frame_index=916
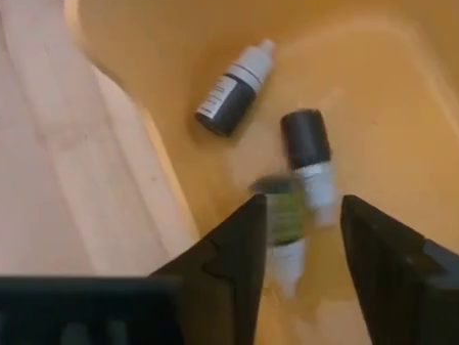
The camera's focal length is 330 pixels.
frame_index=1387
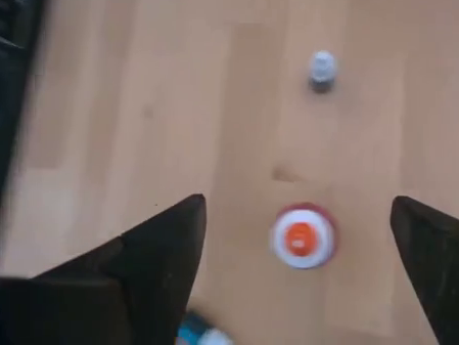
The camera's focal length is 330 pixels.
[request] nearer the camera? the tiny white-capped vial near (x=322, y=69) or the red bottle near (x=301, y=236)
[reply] The red bottle.
